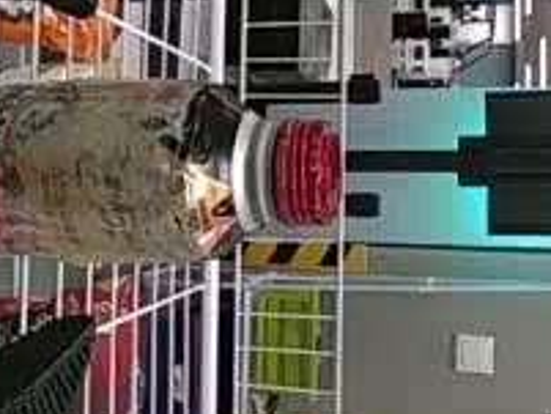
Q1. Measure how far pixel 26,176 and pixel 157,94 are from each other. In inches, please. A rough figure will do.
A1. ~2 inches.

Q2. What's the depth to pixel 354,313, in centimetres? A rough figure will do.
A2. ~206 centimetres.

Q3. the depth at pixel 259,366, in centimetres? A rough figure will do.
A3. ~183 centimetres.

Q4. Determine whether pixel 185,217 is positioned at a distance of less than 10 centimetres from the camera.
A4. Nope.

